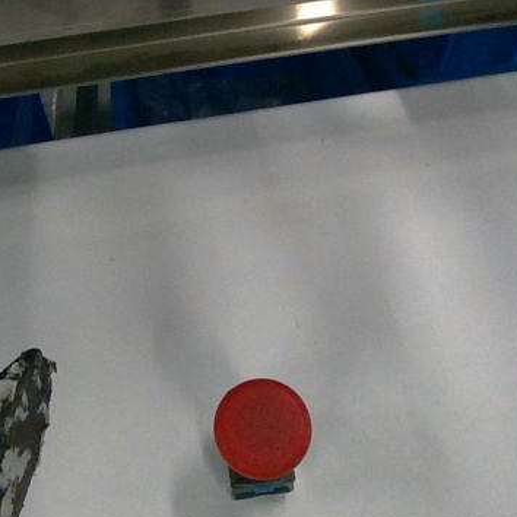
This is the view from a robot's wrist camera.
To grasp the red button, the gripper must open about 38 mm.
